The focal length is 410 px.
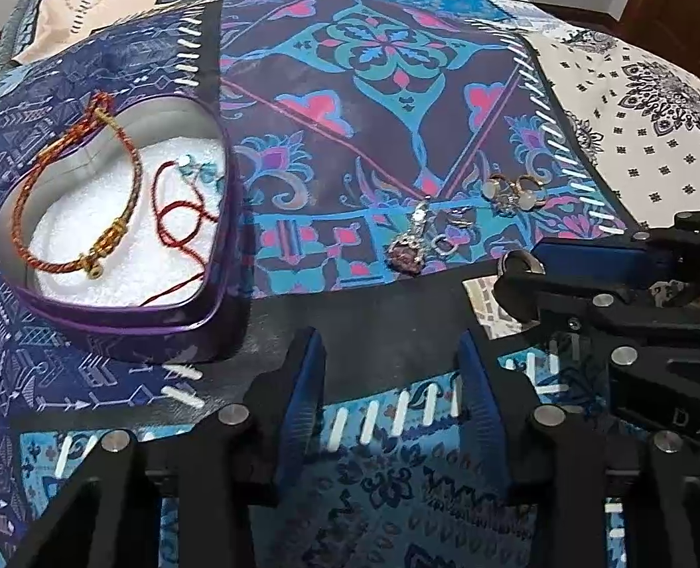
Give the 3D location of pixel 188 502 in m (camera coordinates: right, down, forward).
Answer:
(-0.028, 0.038, 0.059)

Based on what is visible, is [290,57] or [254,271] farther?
[290,57]

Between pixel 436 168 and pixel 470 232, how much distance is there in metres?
0.037

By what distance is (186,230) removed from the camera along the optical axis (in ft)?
0.405

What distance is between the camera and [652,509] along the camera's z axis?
0.163 feet

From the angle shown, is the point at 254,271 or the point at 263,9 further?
the point at 263,9

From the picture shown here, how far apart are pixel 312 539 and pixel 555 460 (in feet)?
0.233

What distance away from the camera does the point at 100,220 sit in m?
0.123

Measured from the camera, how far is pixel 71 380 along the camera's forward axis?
113mm

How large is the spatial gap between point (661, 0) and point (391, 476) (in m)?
2.181

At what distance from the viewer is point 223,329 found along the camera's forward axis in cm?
12.0

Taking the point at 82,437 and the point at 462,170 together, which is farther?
the point at 462,170

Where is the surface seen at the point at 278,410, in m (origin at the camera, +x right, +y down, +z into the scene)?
(-0.016, 0.028, 0.086)

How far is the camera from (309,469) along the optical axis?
4.34 inches

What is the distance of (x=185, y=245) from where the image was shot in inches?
4.74

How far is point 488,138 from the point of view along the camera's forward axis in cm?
19.1

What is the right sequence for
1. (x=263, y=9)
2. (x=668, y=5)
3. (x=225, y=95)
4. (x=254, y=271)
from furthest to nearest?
1. (x=668, y=5)
2. (x=263, y=9)
3. (x=225, y=95)
4. (x=254, y=271)

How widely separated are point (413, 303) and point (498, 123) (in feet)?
0.386

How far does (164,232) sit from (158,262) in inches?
0.44

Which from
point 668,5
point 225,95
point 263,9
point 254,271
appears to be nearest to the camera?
point 254,271

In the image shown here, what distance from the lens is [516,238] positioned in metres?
0.168

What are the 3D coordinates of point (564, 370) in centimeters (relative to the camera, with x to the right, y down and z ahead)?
(7.5, 3.3, 12.8)

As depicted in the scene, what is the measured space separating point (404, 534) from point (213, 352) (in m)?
0.079
